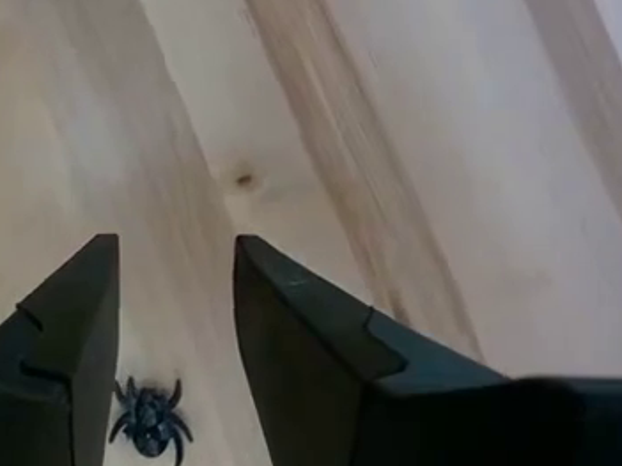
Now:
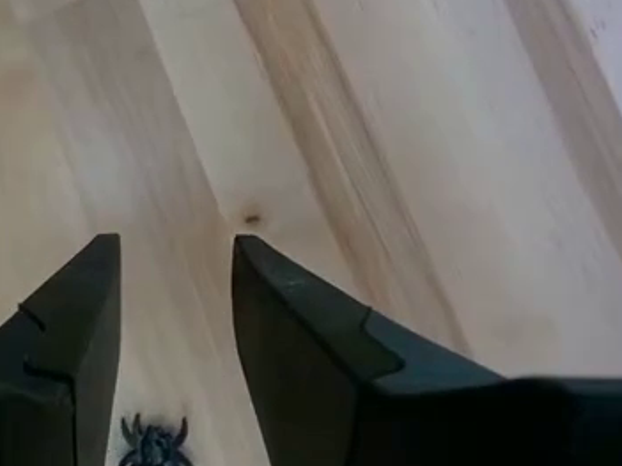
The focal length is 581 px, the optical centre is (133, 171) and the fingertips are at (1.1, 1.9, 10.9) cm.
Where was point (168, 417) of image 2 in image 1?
[162, 380]
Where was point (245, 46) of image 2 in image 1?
[234, 2]
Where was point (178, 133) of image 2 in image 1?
[166, 92]
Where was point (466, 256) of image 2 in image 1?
[463, 212]
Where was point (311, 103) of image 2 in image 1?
[302, 59]
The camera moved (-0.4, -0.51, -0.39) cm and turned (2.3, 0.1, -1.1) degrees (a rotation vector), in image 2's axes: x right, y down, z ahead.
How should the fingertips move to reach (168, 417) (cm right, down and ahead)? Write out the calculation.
In image 1: (162, 380)
Lens distortion: small
Corrected for the turn = (162, 380) rotated by (-2.3, -0.1, 1.1) degrees = (157, 407)
Disparity in x = 157 − 168 = -11 px
Pixels from centre = 157 − 133 = 24 px
Depth = (focal length × move right − pixels from centre × move ahead) ÷ disparity = (581 × (-0.4) − 24 × (-0.39)) ÷ (-11) = (-232.4 − (-9.36)) ÷ (-11) = -223.04 ÷ (-11) = 20.3 cm
Right of the camera = (x − centre x) × depth ÷ focal length = (168 − 133) × 20.3 ÷ 581 = 1.2 cm
Down from the camera = (y − centre y) × depth ÷ focal length = (417 − 171) × 20.3 ÷ 581 = 8.6 cm
From the fingertips = (right, down, depth) − fingertips = (1.2, 8.6, 20.3) − (1.1, 1.9, 10.9) = (0.1, 6.7, 9.4) cm
Between the fingers? no
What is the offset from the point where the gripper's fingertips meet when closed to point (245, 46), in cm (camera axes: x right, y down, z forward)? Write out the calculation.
In image 1: (234, 2)
Lens distortion: small
Corrected for the turn = (234, 2) rotated by (-2.3, -0.1, 1.1) degrees = (235, 29)
Disparity in y = 29 − 46 = -17 px
Pixels from centre = 29 − 171 = -142 px
Depth = (focal length × move down − pixels from centre × move ahead) ÷ disparity = (581 × (-0.51) − (-142) × (-0.39)) ÷ (-17) = (-296.31 − 55.38) ÷ (-17) = -351.69 ÷ (-17) = 20.7 cm
Right of the camera = (x − centre x) × depth ÷ focal length = (245 − 133) × 20.7 ÷ 581 = 4.0 cm
Down from the camera = (y − centre y) × depth ÷ focal length = (46 − 171) × 20.7 ÷ 581 = -4.5 cm
From the fingertips = (right, down, depth) − fingertips = (4.0, -4.5, 20.7) − (1.1, 1.9, 10.9) = (2.9, -6.4, 9.8) cm
Between the fingers? no
